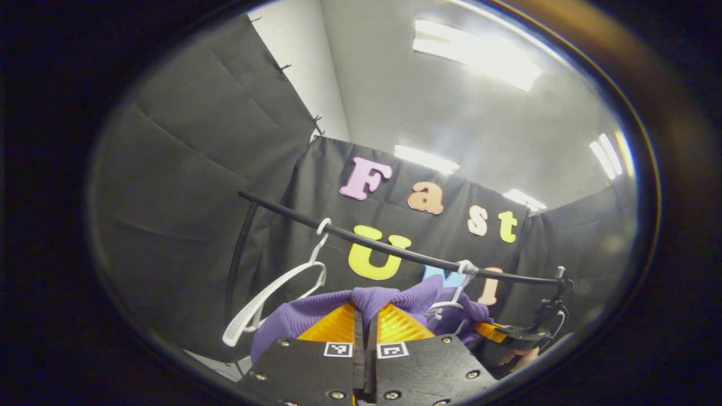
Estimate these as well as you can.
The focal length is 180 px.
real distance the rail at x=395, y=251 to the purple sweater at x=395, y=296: 18 cm
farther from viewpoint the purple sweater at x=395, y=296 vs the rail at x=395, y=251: the rail
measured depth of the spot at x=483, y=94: 131 cm
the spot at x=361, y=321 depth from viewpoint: 9 cm
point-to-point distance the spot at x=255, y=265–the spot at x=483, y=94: 277 cm
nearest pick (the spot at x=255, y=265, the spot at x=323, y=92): the spot at x=255, y=265
